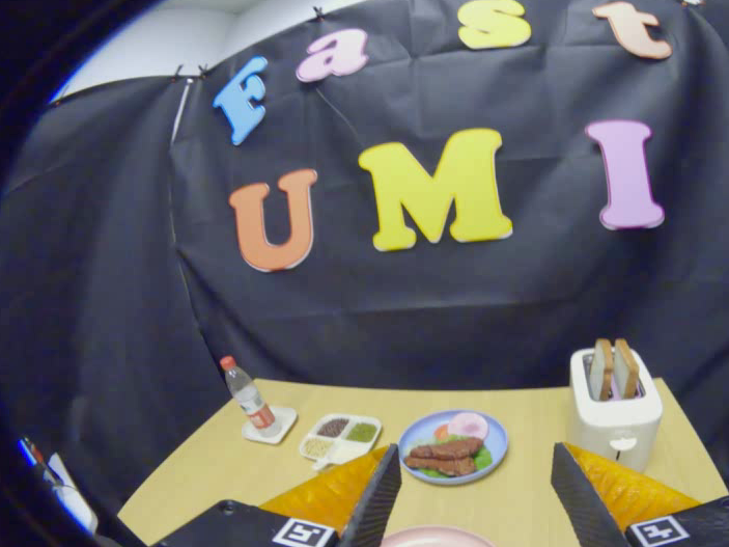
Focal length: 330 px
Operator: Please report how much more distance separates the camera from the surface at <382, 310> than from the surface at <539, 354>.
[a] 25.8 cm
[b] 13.4 cm
Robot: b
Operator: distance from camera to the surface at <522, 206>?
[a] 64.0 cm
[b] 34.7 cm
Robot: a
Operator: Is it the surface at <577, 408> or the surface at <457, 165> that's farther from the camera?
[a] the surface at <577, 408>
[b] the surface at <457, 165>
Robot: b
Operator: Estimate how far from the lens the surface at <565, 166> is.
[a] 58.3 cm
[b] 92.8 cm
Robot: a
